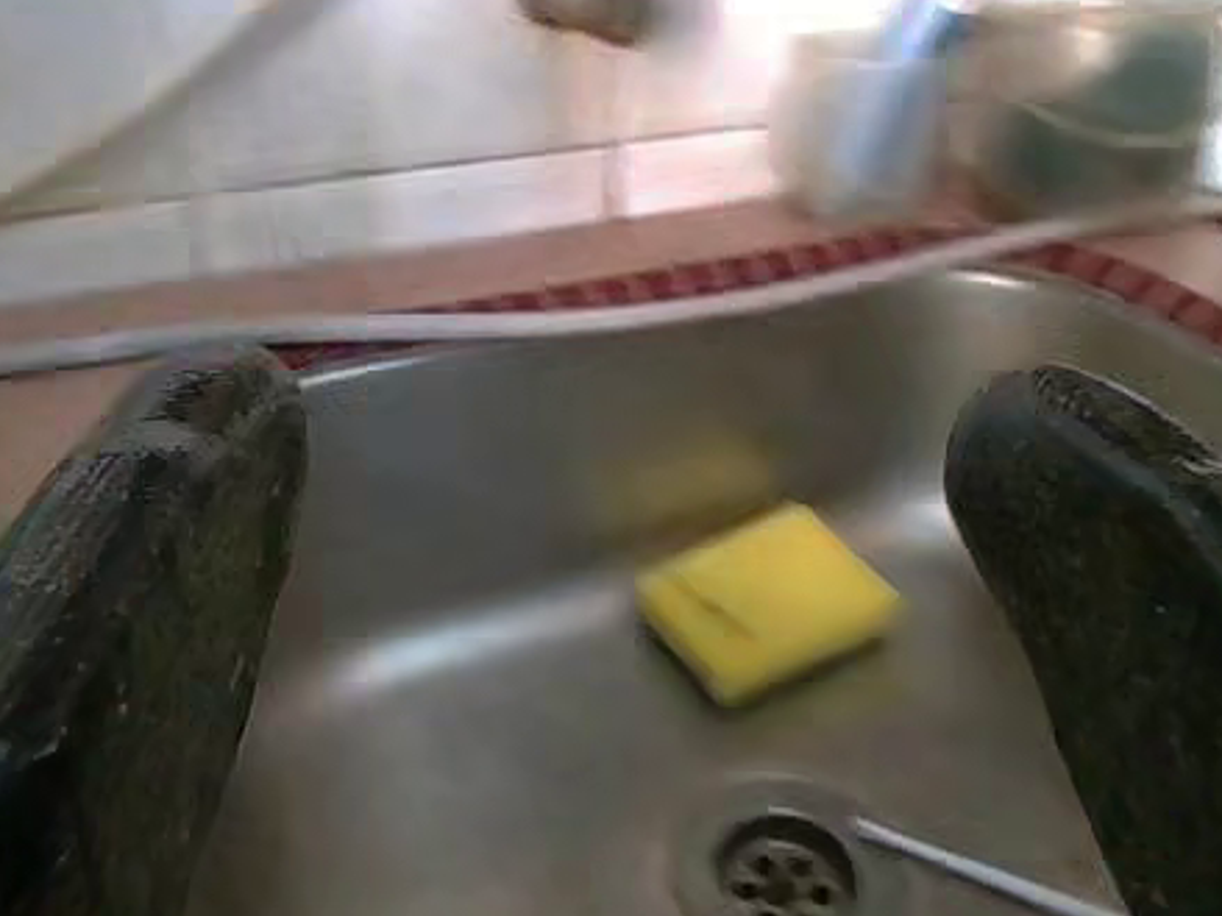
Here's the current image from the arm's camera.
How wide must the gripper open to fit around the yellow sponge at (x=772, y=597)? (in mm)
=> 68mm
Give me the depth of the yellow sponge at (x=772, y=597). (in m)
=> 0.484m
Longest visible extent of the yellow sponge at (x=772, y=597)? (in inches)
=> 3.8in
